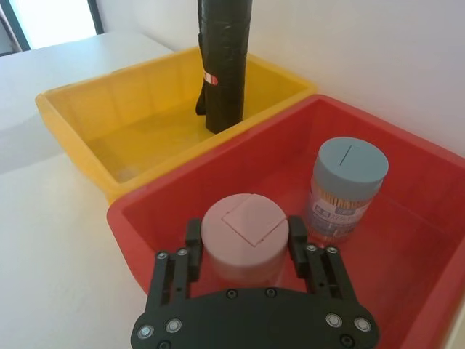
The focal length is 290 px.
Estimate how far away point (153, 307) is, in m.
0.12
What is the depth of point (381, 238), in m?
0.25
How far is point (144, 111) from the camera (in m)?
0.36
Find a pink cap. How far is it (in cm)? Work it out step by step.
Location: (244, 227)
Edges: (202, 239), (287, 239)
Apparent size = 287 - 202 = 85 px
Physical size: about 4.7 cm
Depth = focal length * physical size / apparent size = 290 * 4.7 / 85 = 16.0 cm
